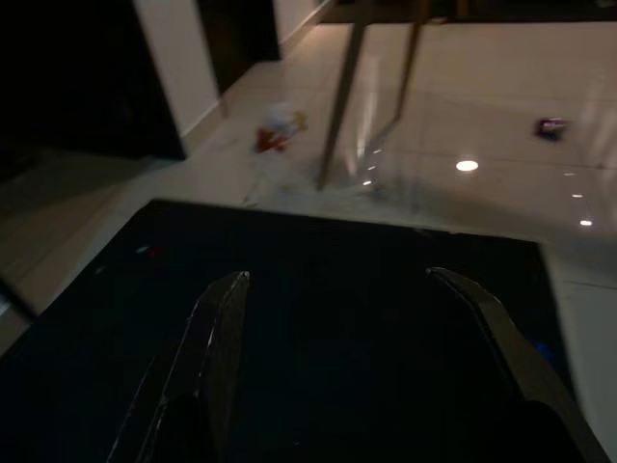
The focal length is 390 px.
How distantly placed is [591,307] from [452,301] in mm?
996

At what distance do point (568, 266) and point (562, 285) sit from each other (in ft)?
0.23

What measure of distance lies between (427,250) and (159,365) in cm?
100.1

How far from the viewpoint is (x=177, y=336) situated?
0.273ft

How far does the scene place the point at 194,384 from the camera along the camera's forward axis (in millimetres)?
67

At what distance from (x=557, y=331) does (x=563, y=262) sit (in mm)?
208

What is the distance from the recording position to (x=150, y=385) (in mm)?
68

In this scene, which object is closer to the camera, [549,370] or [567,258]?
[549,370]

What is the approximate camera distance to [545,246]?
3.302 ft

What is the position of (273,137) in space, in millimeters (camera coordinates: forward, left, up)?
(1487, 131, 335)

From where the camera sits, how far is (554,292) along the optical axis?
35.49 inches

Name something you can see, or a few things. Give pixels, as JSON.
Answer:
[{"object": "wrapper", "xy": [279, 128]}]

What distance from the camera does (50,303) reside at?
985 millimetres

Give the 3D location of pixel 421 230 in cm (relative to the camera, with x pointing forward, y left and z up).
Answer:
(107.4, -31.0, -1.0)

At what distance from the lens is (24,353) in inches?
34.58

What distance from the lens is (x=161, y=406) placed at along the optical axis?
0.06 m
